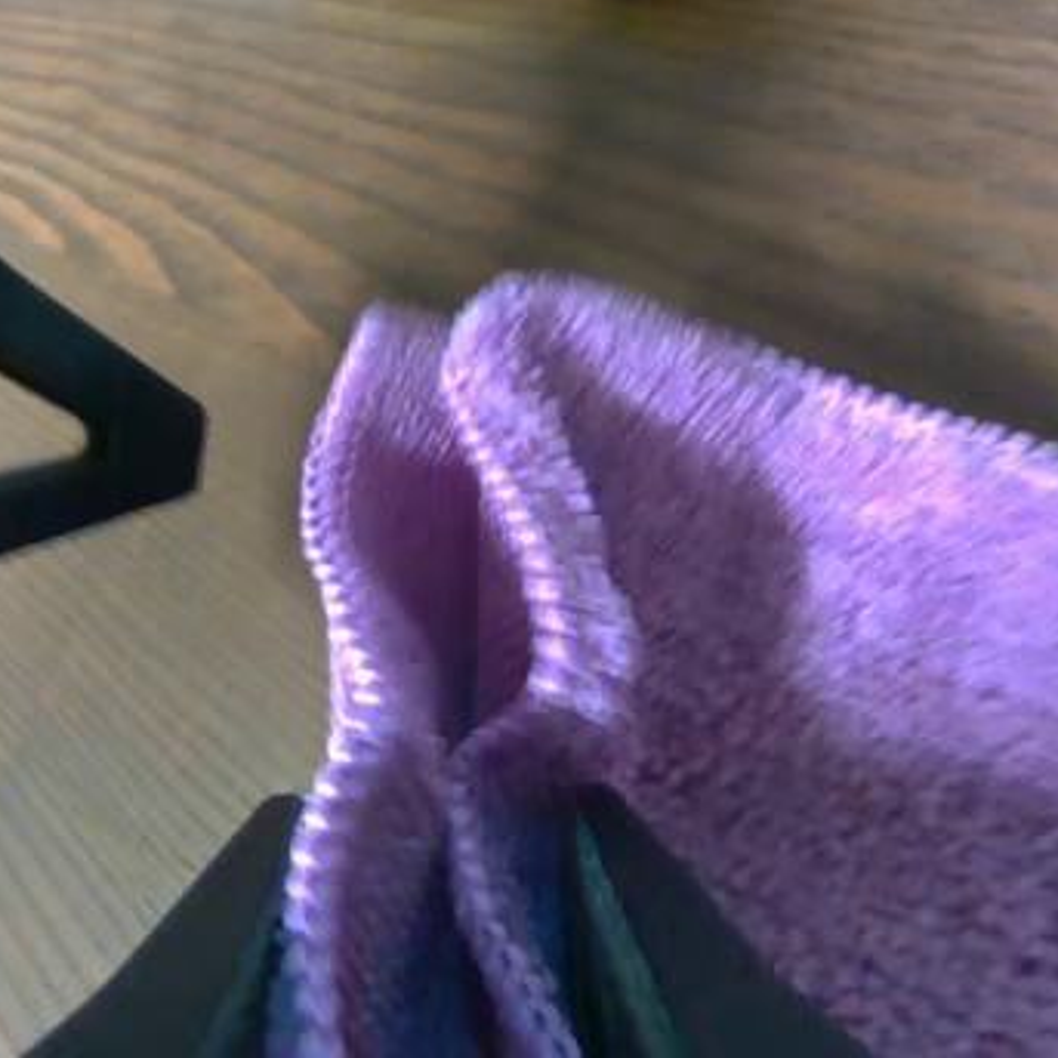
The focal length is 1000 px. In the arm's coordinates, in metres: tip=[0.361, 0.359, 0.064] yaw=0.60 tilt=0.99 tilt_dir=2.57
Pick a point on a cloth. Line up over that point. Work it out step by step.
Cloth: at (973, 683)
Where the gripper would land: (664, 911)
Error right in the image ≈ 0.049 m
Error up in the image ≈ 0.024 m
Image right, in the arm's axes = (cos(yaw), sin(yaw)) = (cos(0.60), sin(0.60)) = (0.825, 0.565)
Image up, in the arm's axes = (-sin(yaw), cos(yaw)) = (-0.565, 0.825)
Move = error right × image right + error up × image up = 0.049 × (0.825, 0.565) + 0.024 × (-0.565, 0.825) = (0.027, 0.047) m
Target = tip + move = (0.361, 0.359) + (0.027, 0.047) = (0.388, 0.406) m
Distance to move = √(0.027² + 0.047²) = 0.054 m
Lined up to begin with (within 0.02 m)? 0.054 ≥ 0.02, so no
